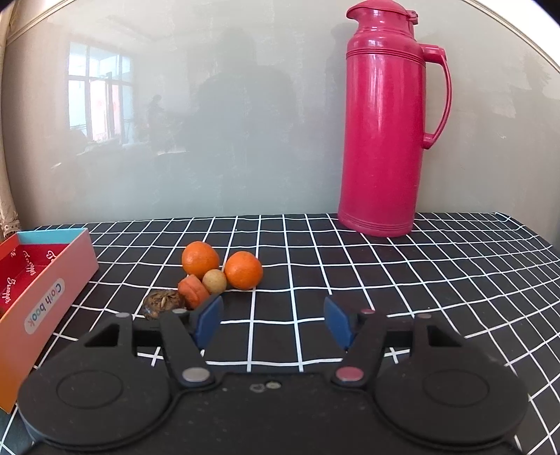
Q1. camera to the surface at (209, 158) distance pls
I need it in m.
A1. 0.443 m from the camera.

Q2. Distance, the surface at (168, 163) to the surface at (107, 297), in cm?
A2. ~28.5 cm

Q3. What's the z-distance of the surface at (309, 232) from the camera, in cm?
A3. Roughly 38.9 cm.

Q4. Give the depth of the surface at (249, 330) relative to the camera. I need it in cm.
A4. The camera is 21.5 cm from the surface at (249, 330).

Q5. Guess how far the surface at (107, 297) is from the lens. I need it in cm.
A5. The depth is 24.3 cm.

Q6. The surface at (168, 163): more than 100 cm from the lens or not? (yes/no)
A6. No.

